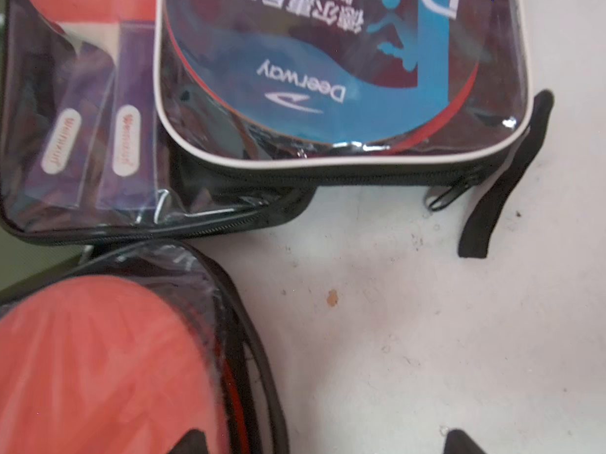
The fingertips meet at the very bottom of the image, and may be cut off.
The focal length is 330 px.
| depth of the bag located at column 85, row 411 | 134 mm. |
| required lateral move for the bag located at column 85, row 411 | Left. |
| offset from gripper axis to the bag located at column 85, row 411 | Left: 97 mm, down: 23 mm. |
